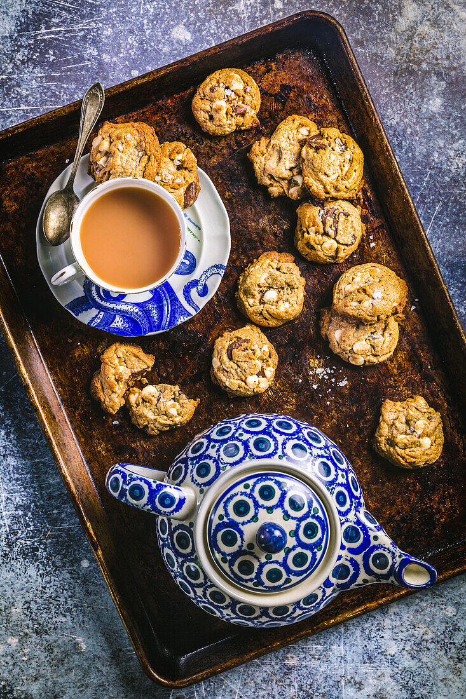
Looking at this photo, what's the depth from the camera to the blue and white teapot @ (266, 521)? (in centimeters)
approx. 44.0 cm
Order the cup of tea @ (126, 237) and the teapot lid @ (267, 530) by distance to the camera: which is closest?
the teapot lid
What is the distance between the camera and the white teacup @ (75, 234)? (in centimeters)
approx. 50.4 cm
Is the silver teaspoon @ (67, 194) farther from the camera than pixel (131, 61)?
no
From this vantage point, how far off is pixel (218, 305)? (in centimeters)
approx. 57.1 cm
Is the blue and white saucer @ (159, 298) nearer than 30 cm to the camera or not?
no
